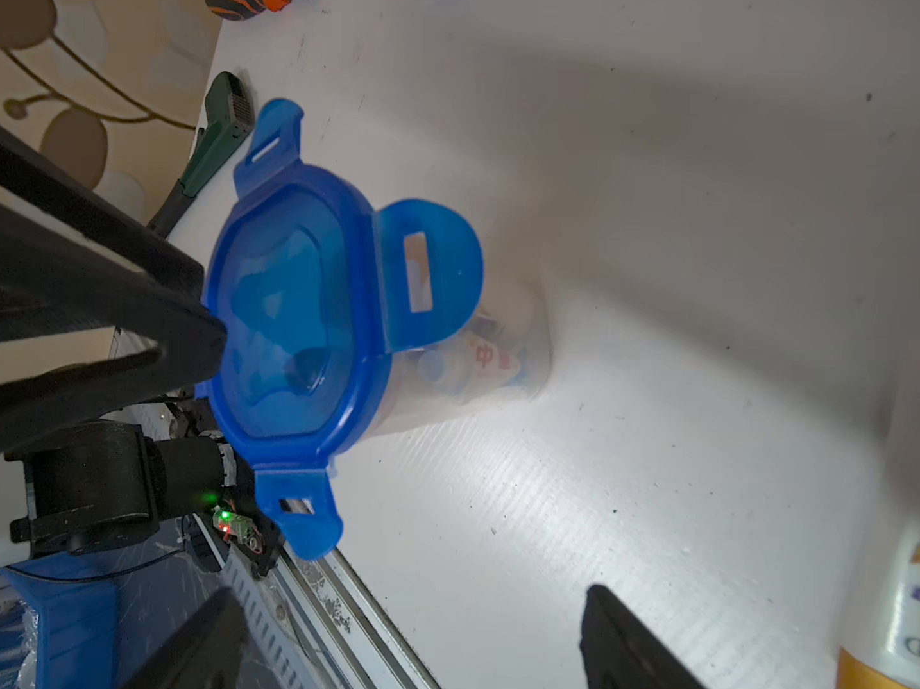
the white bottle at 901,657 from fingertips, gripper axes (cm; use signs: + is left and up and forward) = -15.4, -4.8, +2.1
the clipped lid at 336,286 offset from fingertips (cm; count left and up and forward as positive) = +1.9, +5.5, +4.6
